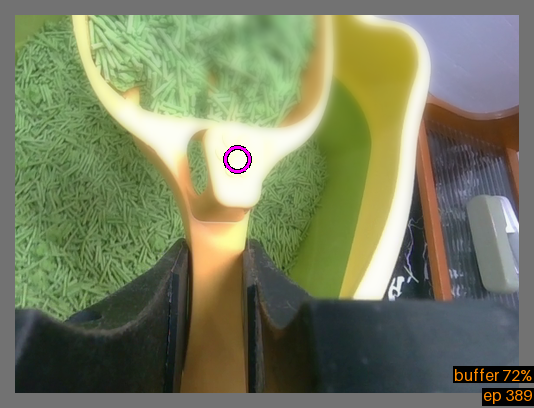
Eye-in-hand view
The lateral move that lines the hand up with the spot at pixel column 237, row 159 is 0.3 inches to the right.
